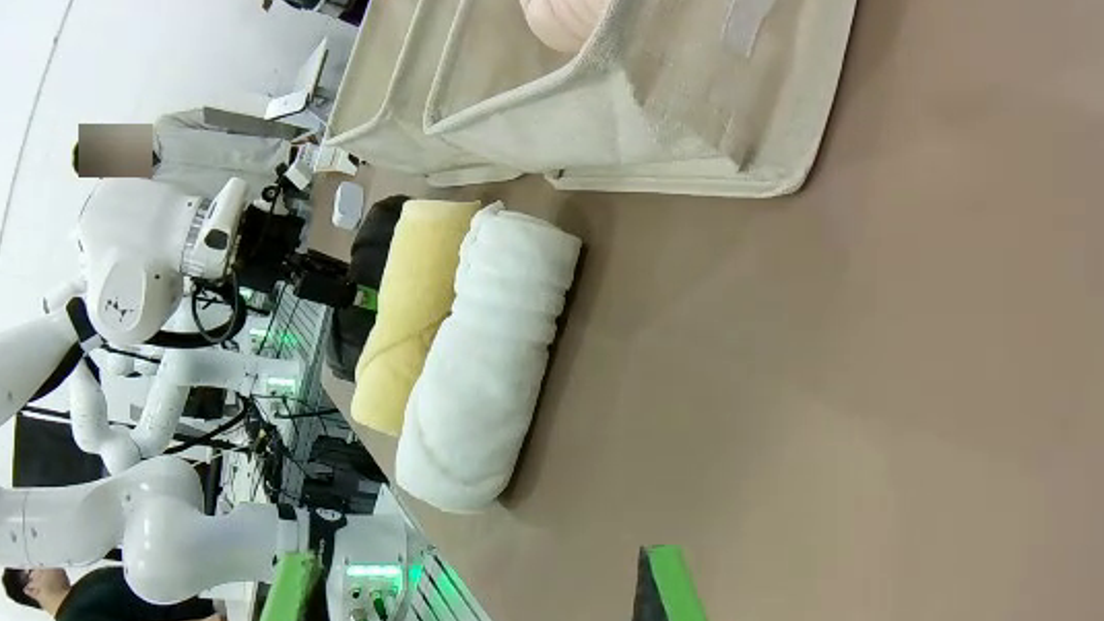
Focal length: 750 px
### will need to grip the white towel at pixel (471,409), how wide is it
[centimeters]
7.5

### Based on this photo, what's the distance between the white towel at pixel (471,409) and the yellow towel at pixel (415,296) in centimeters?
19.0

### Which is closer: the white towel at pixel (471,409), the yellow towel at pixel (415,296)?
white towel

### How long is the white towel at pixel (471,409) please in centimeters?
20.4

